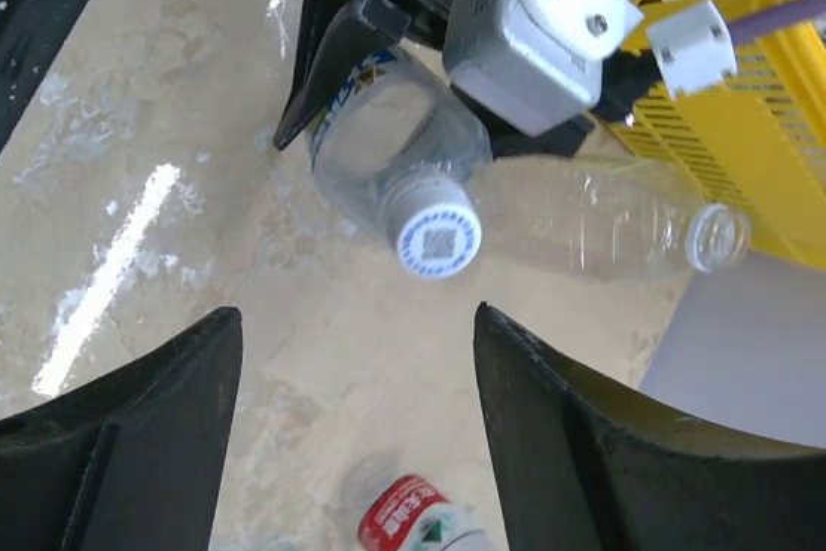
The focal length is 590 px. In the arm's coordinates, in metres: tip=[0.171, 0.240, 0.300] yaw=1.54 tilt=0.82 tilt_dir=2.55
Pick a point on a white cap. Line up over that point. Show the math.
White cap: pixel (433, 225)
Going straight down, the gripper lands at: (148, 196)
Error right in the picture: about 0.040 m
Error up in the picture: about 0.017 m, ignoring height (the point only appears below the landing spot because of the viewpoint)
Picture right, in the arm's axes = (cos(yaw), sin(yaw)) = (cos(1.54), sin(1.54)) = (0.031, 1.000)
Picture up, in the arm's axes = (-sin(yaw), cos(yaw)) = (-1.000, 0.031)
Move = error right * picture right + error up * picture up = 0.040 * (0.031, 1.000) + 0.017 * (-1.000, 0.031) = (-0.016, 0.041) m
New position = tip + move = (0.171, 0.240) + (-0.016, 0.041) = (0.155, 0.281) m
Length of the move = sqrt((-0.016)^2 + 0.041^2) = 0.044 m
Lined up to begin with (within 0.02 m)? 0.044 >= 0.02, so no
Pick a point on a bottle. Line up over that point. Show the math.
Bottle: pixel (401, 154)
Going straight down, the gripper lands at: (148, 196)
Error right in the picture: about 0.054 m
Error up in the picture: about 0.037 m
Picture right, in the arm's axes = (cos(yaw), sin(yaw)) = (cos(1.54), sin(1.54)) = (0.031, 1.000)
Picture up, in the arm's axes = (-sin(yaw), cos(yaw)) = (-1.000, 0.031)
Move = error right * picture right + error up * picture up = 0.054 * (0.031, 1.000) + 0.037 * (-1.000, 0.031) = (-0.035, 0.055) m
New position = tip + move = (0.171, 0.240) + (-0.035, 0.055) = (0.136, 0.295) m
Length of the move = sqrt((-0.035)^2 + 0.055^2) = 0.065 m
Lined up to begin with (within 0.02 m)? 0.065 >= 0.02, so no
